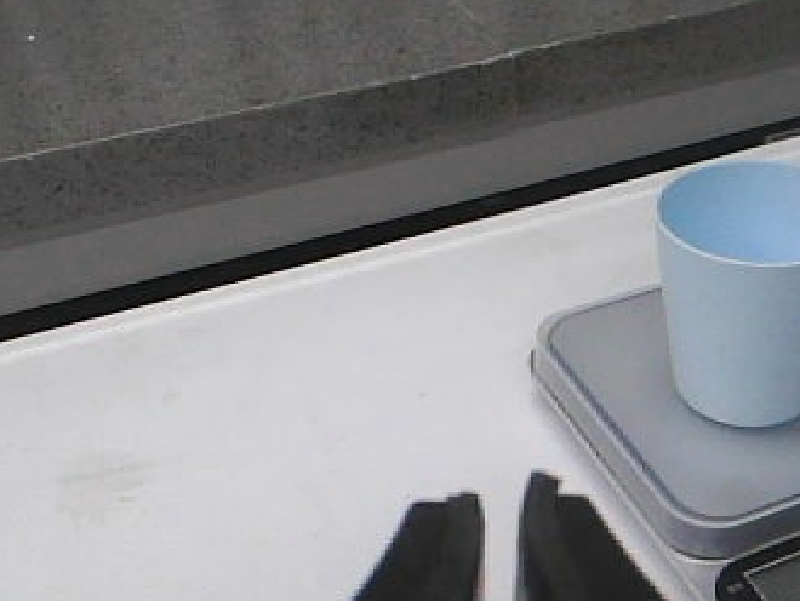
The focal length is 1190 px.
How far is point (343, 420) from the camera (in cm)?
53.2
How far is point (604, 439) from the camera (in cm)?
46.3
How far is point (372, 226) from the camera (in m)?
0.664
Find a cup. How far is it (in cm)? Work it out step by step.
Pixel: (760, 233)
Endpoints: (762, 161), (762, 425)
Size in the image = 425 - 161 = 264 px
Real size ~ 10.1 cm
Distance = focal length * real size / size in the image = 1190 * 10.1 / 264 = 45.5 cm
